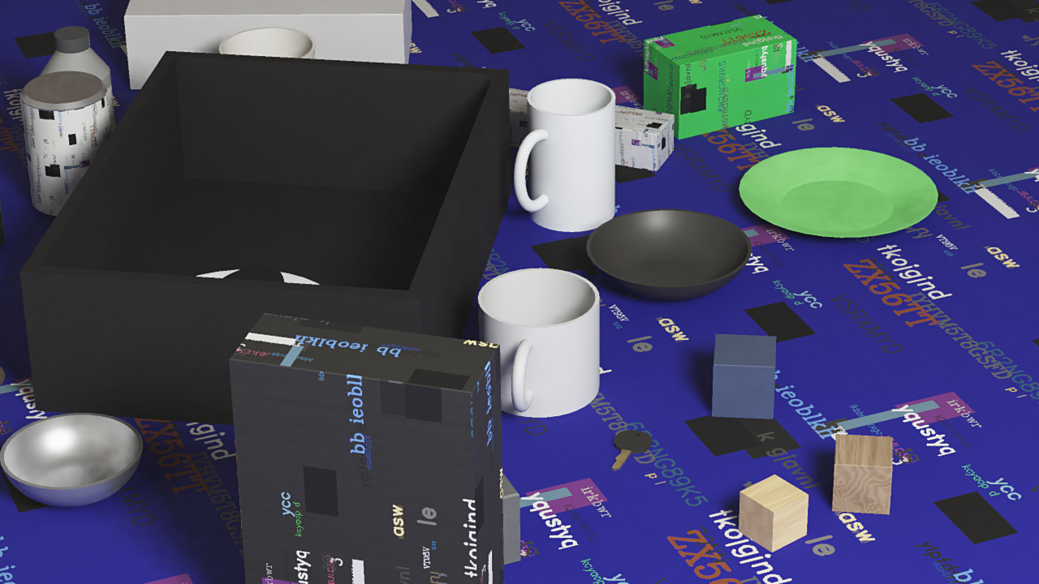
**In this picture, how far from the camera is the point at x=115, y=24?
[1] 388cm
[2] 265cm**
2

**Depth of the bowl located at x=669, y=253 from the viewer?
[1] 406cm
[2] 221cm
[3] 744cm**
2

**Looking at this photo, what's the depth of the point at x=416, y=151?
[1] 331cm
[2] 111cm
[3] 160cm
[4] 230cm**
4

**Identify the one closer to the camera: the point at x=632, y=126 or the mug located at x=544, y=354.
[1] the mug located at x=544, y=354
[2] the point at x=632, y=126**
1

**How far away does the cube located at x=743, y=376 sit from the point where this was shot?
[1] 66cm
[2] 198cm
[3] 137cm
[4] 95cm**
2

**Give me the range from the camera to the point at x=595, y=397.
[1] 133cm
[2] 87cm
[3] 202cm**
3

